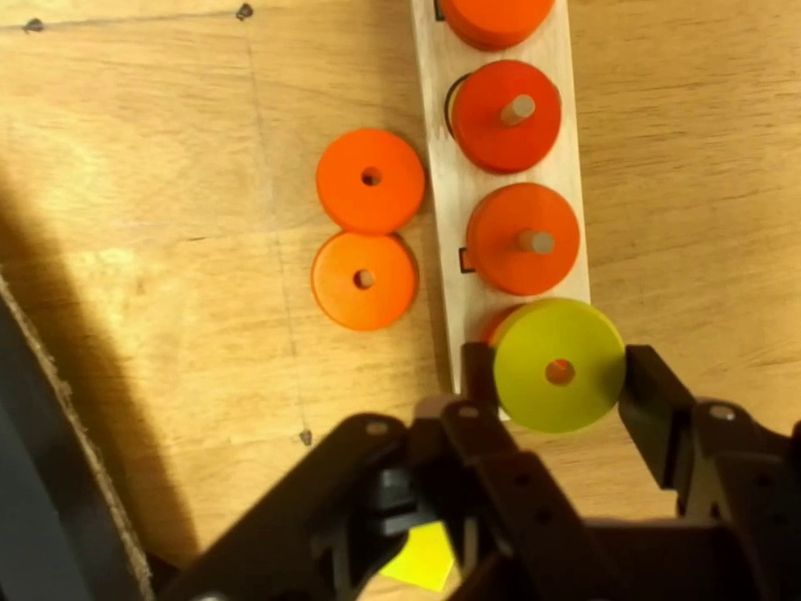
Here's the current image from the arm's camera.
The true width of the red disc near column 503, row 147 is 0.037 m.
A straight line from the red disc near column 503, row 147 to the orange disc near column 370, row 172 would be 0.047 m long.
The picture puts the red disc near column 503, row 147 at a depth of 0.205 m.
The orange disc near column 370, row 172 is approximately 0.036 m in width.
